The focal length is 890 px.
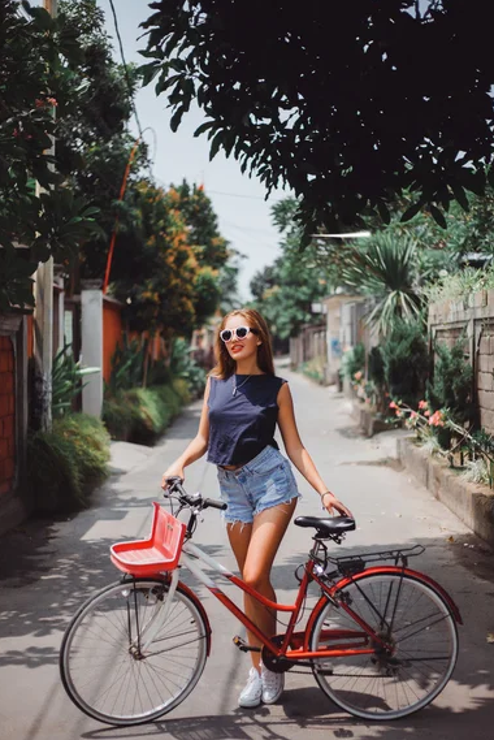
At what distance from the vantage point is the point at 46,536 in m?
8.44

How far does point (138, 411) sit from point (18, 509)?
24.7ft

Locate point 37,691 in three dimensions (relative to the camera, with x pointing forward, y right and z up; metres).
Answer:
(4.43, -1.04, -1.60)

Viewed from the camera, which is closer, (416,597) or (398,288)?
(416,597)

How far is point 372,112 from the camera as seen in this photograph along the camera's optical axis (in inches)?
212

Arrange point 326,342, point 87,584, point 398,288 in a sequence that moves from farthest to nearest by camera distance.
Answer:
point 326,342 → point 398,288 → point 87,584

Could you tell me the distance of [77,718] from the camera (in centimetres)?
409

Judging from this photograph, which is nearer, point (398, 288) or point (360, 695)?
point (360, 695)

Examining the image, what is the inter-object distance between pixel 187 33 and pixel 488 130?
1.87 metres

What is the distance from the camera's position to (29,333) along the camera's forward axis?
10.9 meters

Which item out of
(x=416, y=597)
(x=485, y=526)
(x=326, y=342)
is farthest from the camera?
(x=326, y=342)

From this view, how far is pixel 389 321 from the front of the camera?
54.6 ft

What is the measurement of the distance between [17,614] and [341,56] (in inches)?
160

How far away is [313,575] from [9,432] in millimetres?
5798

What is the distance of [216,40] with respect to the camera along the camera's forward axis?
5.31 m

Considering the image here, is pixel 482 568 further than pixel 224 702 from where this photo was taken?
Yes

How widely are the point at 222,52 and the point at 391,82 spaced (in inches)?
39.9

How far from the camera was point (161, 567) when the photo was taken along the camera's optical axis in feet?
12.7

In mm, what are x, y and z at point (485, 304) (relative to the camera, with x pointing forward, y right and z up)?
(9979, 2664, 726)

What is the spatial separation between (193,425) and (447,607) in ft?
54.3

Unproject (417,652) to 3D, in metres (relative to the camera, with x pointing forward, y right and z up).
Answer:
(4.15, 0.80, -1.32)

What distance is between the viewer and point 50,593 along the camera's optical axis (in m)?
6.38

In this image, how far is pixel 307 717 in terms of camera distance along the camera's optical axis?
13.4 feet
